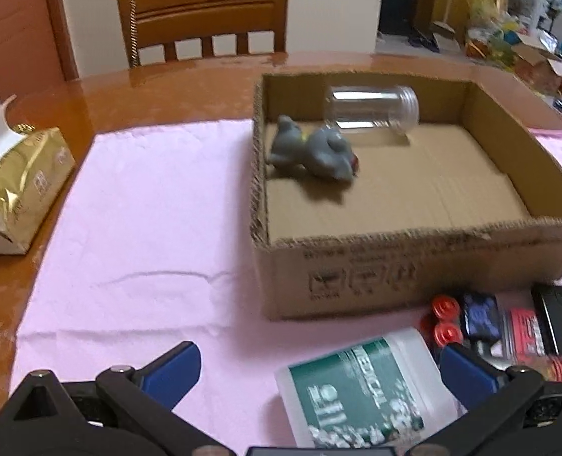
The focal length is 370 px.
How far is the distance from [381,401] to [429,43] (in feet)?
12.03

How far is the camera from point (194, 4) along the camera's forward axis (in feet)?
2.36

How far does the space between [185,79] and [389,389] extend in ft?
1.71

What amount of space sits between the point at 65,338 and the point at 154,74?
0.47m

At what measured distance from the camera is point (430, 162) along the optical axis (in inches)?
13.71

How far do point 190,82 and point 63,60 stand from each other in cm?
185.1

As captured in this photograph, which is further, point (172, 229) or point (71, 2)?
point (71, 2)

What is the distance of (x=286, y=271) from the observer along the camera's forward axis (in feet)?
0.67

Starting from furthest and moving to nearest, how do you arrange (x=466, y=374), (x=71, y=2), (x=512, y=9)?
1. (x=512, y=9)
2. (x=71, y=2)
3. (x=466, y=374)

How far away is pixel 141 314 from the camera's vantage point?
24.8cm

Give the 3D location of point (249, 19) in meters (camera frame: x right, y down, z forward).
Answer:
(-0.082, -0.474, 0.752)

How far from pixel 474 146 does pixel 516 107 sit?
0.23 meters

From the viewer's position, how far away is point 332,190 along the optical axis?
310 millimetres

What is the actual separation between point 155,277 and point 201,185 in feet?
0.35

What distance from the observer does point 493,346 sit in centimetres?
21.4

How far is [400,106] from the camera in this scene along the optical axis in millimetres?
346

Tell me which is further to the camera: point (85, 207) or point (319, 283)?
point (85, 207)

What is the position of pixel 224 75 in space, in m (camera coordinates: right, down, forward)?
(-0.091, -0.234, 0.535)

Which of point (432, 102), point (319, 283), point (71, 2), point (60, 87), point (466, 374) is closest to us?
point (466, 374)

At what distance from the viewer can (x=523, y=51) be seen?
2.44m

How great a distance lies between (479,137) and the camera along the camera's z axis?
1.221 ft

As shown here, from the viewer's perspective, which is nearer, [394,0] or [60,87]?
[60,87]

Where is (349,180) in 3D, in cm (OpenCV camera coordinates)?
(5.9, -4.2, 31.9)
